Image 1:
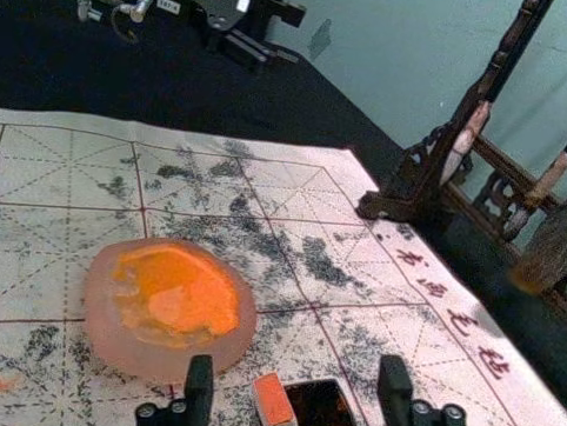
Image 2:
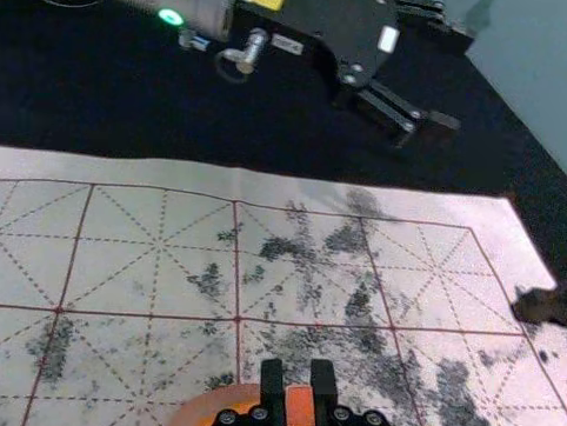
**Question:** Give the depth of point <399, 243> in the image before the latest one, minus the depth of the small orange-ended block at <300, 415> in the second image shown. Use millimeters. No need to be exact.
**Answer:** 259 mm

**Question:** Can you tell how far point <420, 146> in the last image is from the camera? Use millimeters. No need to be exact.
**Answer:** 456 mm

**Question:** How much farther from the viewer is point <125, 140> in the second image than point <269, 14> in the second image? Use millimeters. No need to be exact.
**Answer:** 93 mm

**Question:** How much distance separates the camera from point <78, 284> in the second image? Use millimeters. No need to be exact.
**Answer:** 262 mm

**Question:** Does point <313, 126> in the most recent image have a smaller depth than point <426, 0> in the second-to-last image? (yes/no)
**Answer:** yes

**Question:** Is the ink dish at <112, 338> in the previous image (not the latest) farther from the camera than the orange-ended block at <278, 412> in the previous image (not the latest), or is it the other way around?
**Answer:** the ink dish

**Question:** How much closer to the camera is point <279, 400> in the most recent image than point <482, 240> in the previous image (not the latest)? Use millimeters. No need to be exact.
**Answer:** 310 mm

